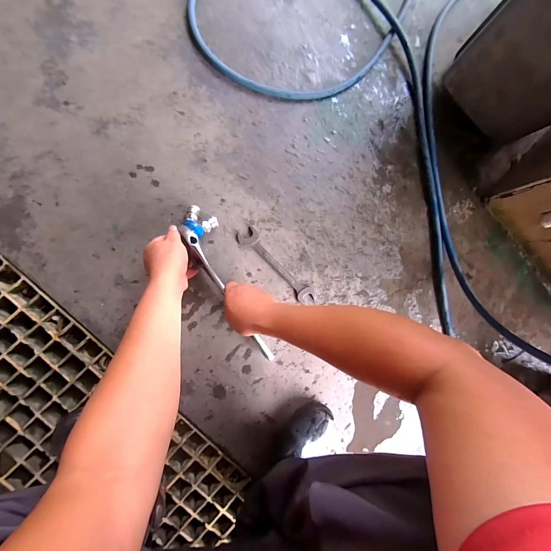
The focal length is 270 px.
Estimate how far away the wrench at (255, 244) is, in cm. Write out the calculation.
Opposite edges: (239, 231), (308, 304)
Real size parallel to the image plane: about 20.3 cm
Apparent size = sqrt((308 - 239)^2 + (304 - 231)^2) = 100 px
Distance = focal length * real size / apparent size = 270 * 20.3 / 100 = 54.8 cm
